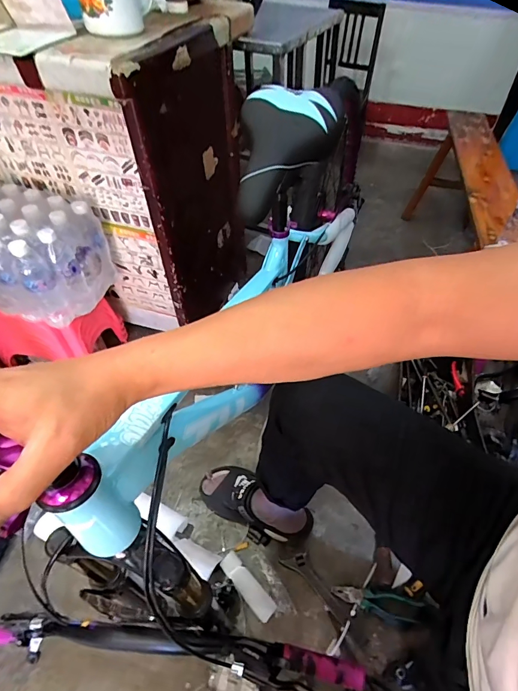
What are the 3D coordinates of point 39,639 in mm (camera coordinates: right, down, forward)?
(-355, 481, 626)

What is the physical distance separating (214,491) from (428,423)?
0.555 meters

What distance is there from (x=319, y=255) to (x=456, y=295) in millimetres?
973

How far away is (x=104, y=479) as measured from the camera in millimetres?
345

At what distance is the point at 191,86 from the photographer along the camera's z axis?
0.806 meters

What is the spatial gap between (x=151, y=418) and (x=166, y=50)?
652mm

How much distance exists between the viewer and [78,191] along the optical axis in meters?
0.943

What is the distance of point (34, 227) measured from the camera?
0.827 metres

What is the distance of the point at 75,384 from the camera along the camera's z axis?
0.260 meters

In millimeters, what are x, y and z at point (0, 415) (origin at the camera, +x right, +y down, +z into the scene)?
(-156, 43, 241)

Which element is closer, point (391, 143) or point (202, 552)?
point (202, 552)

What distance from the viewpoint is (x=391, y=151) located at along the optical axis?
2465 millimetres

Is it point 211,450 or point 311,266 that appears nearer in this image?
point 211,450

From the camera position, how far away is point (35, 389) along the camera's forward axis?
249mm

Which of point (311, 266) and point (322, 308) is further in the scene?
point (311, 266)

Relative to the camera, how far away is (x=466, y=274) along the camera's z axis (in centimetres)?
26.2

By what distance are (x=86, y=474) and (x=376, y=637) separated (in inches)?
28.57

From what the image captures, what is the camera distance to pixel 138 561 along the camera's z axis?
1.342 feet

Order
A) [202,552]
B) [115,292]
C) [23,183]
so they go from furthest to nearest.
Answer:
[115,292]
[23,183]
[202,552]

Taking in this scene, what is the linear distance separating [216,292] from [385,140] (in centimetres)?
186.7

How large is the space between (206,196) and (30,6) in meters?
0.483

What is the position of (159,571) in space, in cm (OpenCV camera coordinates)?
(-10.1, 23.5, 39.0)

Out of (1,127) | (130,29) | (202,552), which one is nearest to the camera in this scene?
(130,29)
